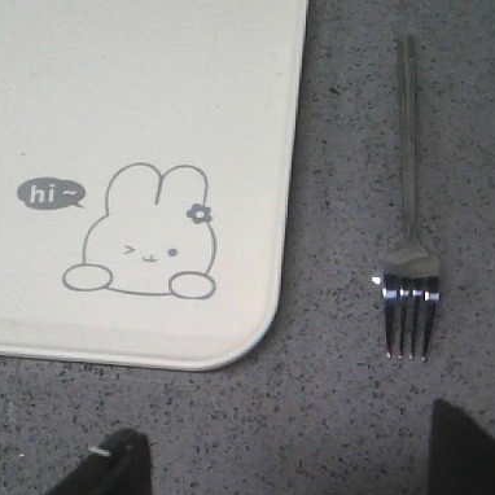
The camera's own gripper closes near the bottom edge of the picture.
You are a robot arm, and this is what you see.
Does the hand's line of travel pass the fork @ 410,266 at a distance of 20 millimeters or less? Answer: No.
Question for the scene: gripper goes 70 millimeters ahead in its facing direction — is the fork @ 410,266 still beyond it? Answer: Yes.
